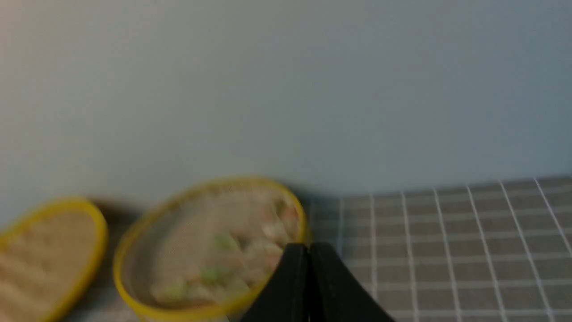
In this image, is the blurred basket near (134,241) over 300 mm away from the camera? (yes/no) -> yes
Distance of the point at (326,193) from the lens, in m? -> 0.658 m
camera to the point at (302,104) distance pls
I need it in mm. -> 543 mm
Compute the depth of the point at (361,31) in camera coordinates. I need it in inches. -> 18.6 in
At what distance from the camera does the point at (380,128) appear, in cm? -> 56.1 cm
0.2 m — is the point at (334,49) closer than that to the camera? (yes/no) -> no
